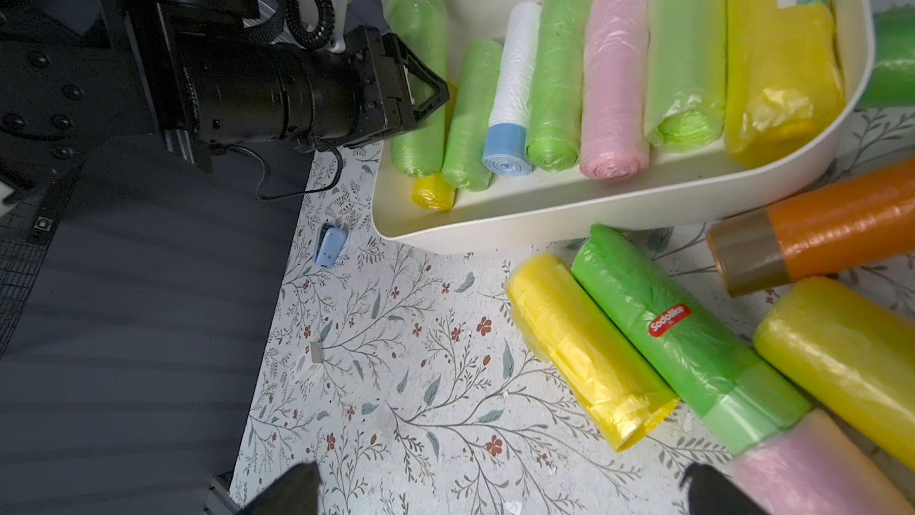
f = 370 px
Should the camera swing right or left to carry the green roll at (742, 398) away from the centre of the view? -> left
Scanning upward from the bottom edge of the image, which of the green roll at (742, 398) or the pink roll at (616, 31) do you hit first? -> the green roll
